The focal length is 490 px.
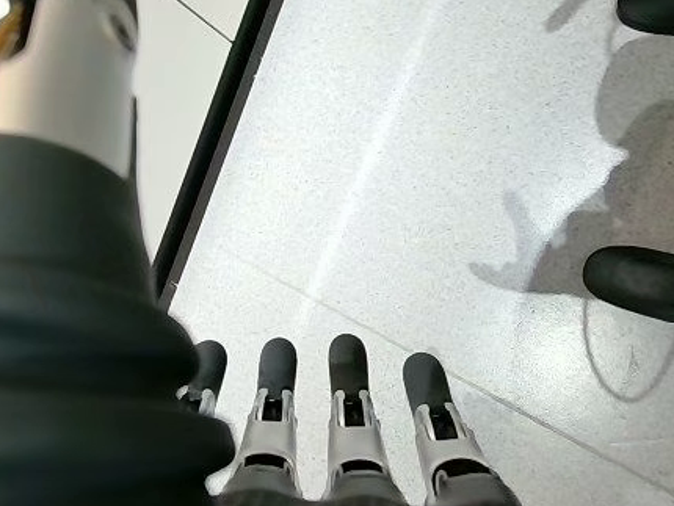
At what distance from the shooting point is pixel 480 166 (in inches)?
26.50

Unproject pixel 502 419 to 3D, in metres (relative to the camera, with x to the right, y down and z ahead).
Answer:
(0.202, 0.206, 0.638)

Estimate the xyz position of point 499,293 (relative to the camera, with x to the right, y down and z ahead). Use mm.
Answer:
(204, 52, 652)

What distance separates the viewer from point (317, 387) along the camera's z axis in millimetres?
727

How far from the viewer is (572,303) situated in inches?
24.52

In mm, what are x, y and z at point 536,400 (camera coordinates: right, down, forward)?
(238, 178, 627)

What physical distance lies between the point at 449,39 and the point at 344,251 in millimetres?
322

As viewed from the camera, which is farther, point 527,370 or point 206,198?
point 206,198

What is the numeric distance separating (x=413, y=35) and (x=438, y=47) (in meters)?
0.043

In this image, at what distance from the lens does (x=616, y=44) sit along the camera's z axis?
24.91 inches

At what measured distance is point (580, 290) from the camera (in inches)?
24.45

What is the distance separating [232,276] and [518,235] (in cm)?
42.2

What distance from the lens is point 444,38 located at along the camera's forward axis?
706mm

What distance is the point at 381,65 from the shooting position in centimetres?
73.4

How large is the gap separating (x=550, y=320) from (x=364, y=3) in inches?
20.28

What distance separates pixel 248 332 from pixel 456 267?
0.330 m

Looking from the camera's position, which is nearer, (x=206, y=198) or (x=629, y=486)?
(x=629, y=486)

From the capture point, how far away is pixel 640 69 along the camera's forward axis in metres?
0.622

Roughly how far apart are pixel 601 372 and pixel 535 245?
16.2 cm

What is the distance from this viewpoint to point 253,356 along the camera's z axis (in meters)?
0.760
